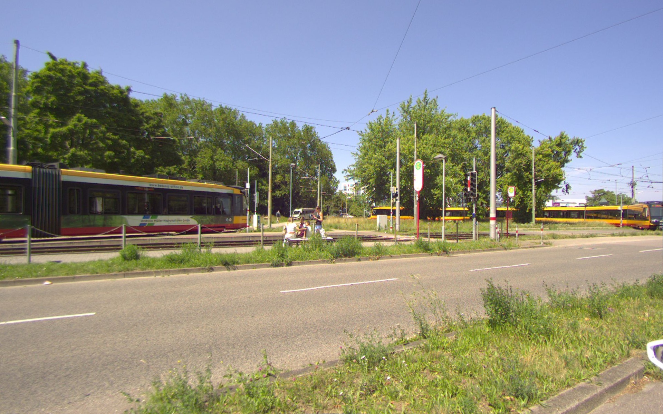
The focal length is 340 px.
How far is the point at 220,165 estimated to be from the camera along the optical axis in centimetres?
6333

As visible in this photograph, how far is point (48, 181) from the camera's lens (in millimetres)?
15429

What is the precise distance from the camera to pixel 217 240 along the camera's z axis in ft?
58.3

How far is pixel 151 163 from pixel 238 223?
21982 mm

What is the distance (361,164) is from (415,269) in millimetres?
51440

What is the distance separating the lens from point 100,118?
34.2 meters

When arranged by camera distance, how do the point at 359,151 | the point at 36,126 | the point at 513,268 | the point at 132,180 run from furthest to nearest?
the point at 359,151 → the point at 36,126 → the point at 132,180 → the point at 513,268

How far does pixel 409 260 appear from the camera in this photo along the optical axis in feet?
38.5

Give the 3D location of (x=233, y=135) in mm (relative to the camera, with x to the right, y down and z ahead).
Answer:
(-21605, -15301, 72910)

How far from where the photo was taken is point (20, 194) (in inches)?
578

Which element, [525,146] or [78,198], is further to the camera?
[525,146]

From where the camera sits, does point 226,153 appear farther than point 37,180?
Yes

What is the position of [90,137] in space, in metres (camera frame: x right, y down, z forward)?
(-26.65, -7.58, 37.26)

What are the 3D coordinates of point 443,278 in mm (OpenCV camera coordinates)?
(2647, 1601, 8235)

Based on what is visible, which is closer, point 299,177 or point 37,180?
point 37,180

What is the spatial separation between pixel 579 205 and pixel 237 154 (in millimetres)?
69416

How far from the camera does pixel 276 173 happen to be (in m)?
80.0

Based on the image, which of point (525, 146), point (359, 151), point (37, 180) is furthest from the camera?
point (359, 151)

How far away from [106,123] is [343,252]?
34.3 meters

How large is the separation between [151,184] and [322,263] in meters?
13.8

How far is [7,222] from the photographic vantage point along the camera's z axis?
47.2ft

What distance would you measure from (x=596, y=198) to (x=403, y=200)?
1752 inches

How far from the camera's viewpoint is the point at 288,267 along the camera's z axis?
10.1 m
